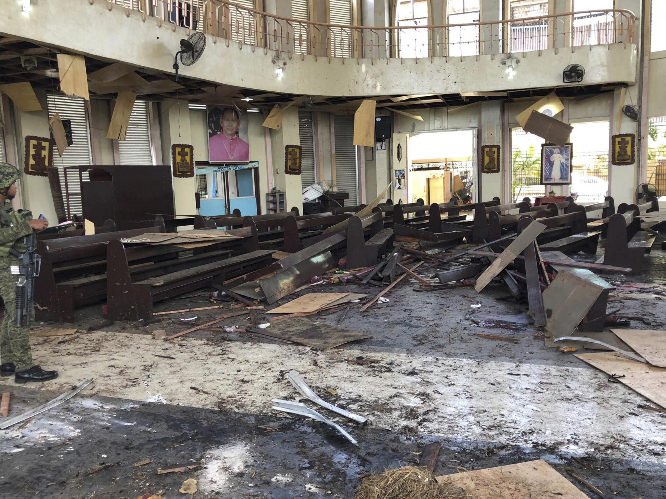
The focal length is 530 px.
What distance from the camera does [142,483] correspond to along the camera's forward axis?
2.78 metres

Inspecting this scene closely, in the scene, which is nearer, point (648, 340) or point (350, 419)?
point (350, 419)

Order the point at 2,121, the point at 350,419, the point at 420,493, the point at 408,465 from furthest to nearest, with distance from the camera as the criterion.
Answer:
1. the point at 2,121
2. the point at 350,419
3. the point at 408,465
4. the point at 420,493

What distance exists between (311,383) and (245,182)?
12580mm

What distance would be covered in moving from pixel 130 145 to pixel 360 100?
659cm

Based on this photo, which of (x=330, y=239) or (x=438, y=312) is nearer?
(x=438, y=312)

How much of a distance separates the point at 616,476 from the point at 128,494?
8.20ft

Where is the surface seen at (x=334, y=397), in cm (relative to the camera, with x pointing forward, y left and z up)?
(385, -1, -107)

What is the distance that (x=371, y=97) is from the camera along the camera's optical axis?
15.3 meters

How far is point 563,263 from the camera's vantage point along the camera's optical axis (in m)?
6.37

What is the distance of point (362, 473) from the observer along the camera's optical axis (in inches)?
112

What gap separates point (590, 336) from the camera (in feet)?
15.8

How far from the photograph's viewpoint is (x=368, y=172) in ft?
60.4

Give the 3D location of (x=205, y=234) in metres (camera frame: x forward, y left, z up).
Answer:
(7.94, 1.91, 0.23)

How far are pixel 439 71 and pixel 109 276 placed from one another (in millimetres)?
11410

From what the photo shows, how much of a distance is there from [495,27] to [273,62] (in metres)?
7.42

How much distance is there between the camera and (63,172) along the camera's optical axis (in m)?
12.1

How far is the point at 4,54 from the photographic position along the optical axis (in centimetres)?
887

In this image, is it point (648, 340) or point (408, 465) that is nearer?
point (408, 465)

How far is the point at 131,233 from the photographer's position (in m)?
7.41

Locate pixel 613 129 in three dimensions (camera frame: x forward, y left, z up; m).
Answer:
(15.34, -8.13, 3.48)

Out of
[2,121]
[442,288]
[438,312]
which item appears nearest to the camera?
[438,312]

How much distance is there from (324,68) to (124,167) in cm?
621
